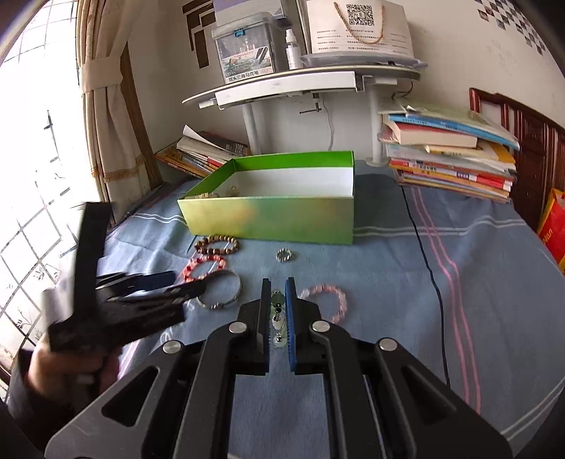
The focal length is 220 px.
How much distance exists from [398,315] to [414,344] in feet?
0.12

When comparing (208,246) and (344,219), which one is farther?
(208,246)

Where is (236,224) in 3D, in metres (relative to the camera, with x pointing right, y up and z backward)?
(-0.064, 0.007, -0.324)

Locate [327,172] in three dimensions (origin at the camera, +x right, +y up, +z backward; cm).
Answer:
(10.1, 11.8, -43.3)

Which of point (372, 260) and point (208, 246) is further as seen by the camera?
point (208, 246)

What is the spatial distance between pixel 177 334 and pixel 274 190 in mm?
341

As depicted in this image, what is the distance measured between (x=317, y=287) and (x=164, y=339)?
0.618 feet

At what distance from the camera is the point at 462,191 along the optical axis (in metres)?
0.32

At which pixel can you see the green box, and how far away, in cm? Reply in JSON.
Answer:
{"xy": [272, 215], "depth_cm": 29.4}

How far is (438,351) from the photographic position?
0.14 meters

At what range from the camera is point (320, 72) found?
0.877 feet

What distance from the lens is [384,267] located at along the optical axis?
241 millimetres

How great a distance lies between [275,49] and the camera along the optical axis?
36.7cm

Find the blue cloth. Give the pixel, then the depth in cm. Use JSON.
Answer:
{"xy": [388, 282], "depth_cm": 22.1}

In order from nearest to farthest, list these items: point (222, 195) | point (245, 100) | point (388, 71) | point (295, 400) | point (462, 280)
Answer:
point (295, 400) < point (462, 280) < point (388, 71) < point (245, 100) < point (222, 195)

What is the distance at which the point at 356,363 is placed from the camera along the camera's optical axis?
0.05 m

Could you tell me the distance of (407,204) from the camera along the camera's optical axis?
337 mm

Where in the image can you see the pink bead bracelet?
(327, 300)

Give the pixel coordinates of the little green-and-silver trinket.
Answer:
(277,311)

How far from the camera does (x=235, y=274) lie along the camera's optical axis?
27.5 centimetres

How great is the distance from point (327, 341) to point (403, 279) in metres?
0.20
